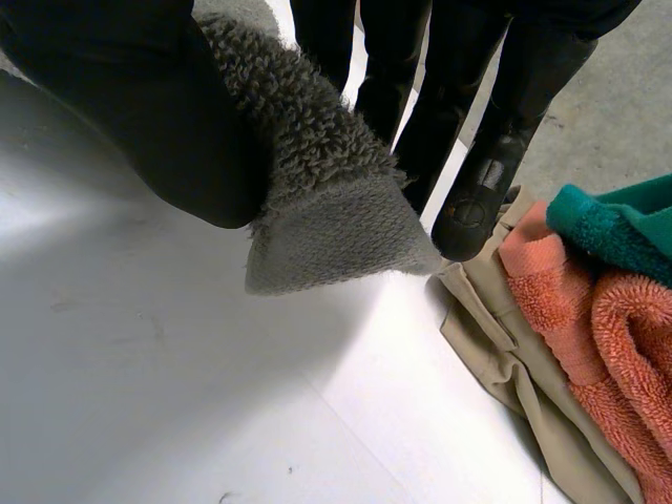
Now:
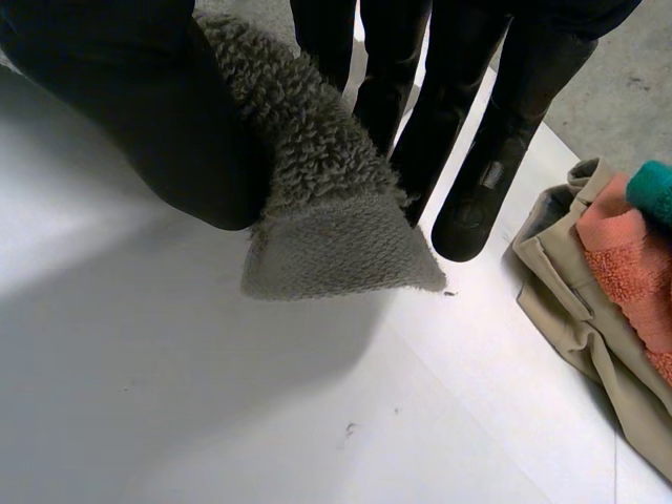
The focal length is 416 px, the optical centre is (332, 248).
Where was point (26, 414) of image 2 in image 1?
out of view
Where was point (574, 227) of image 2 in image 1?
[497, 251]
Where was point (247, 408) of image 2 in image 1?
[69, 486]
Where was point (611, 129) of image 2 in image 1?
[532, 162]
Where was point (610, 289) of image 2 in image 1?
[533, 317]
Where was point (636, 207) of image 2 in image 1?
[556, 232]
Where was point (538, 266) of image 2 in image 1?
[461, 292]
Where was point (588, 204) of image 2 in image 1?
[510, 228]
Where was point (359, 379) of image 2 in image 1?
[244, 432]
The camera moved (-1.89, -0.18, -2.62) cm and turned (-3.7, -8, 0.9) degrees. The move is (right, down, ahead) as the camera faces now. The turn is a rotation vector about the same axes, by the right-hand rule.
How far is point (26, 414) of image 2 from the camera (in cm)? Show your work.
Match in image 1: out of view, so can't triangulate
Estimated depth ≈ 10.2 cm
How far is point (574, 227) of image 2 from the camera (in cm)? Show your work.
Match in image 1: (497, 251)
Lens distortion: small
Corrected for the turn = (497, 251) rotated by (3.7, 8, -0.9) degrees = (569, 220)
Parallax in y = 220 - 227 = -7 px, too small to triangulate
Estimated depth ≈ 23.6 cm
